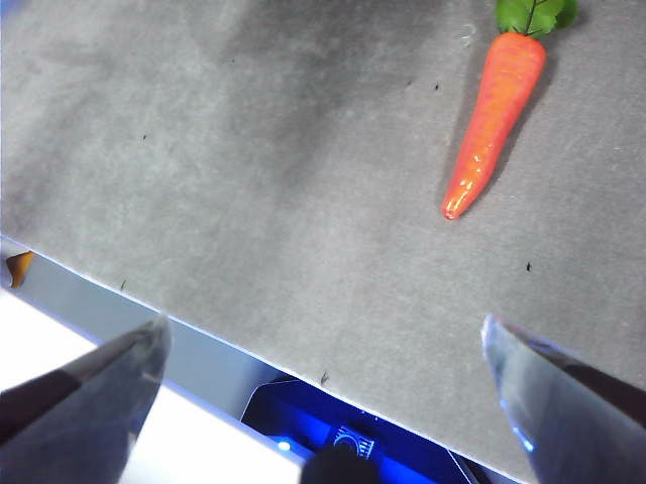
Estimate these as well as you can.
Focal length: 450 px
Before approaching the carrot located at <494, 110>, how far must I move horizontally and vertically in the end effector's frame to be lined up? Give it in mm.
Go 114 mm to the right and 42 mm up.

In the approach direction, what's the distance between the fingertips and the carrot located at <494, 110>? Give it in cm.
Estimated 21.5 cm.

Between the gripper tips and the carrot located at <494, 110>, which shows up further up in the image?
The carrot located at <494, 110> is further up in the image.

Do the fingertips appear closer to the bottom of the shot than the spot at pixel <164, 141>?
Yes.

